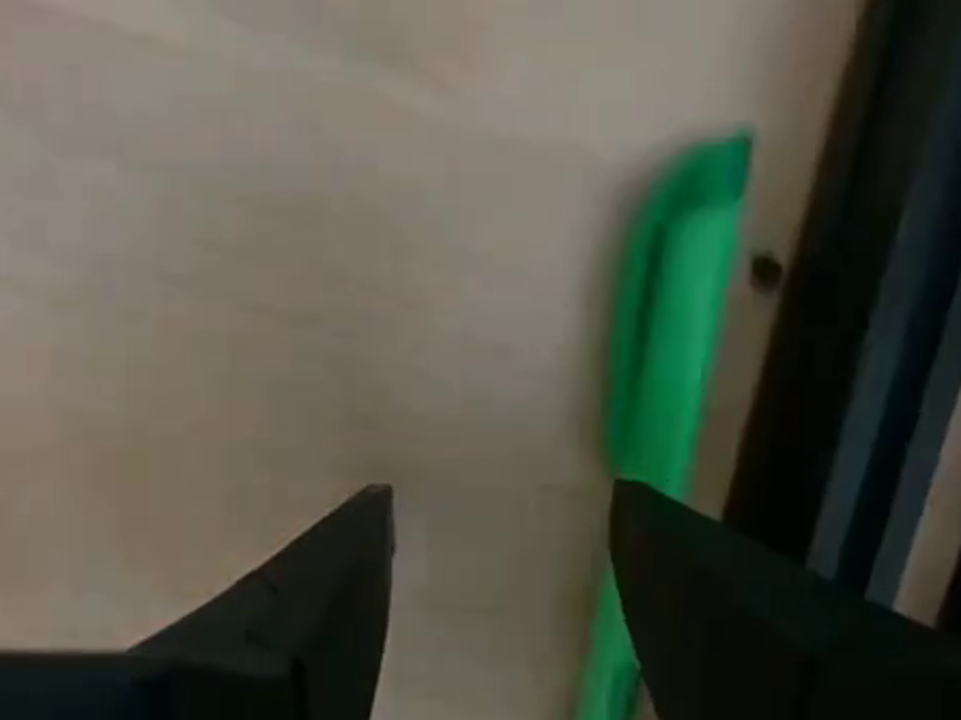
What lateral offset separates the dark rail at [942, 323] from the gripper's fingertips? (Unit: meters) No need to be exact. 0.07 meters right
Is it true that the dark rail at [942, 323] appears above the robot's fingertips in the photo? yes
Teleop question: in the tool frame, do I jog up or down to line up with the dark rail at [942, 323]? up
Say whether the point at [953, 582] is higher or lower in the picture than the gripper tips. lower
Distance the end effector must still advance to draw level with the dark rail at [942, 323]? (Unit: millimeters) 5 millimeters
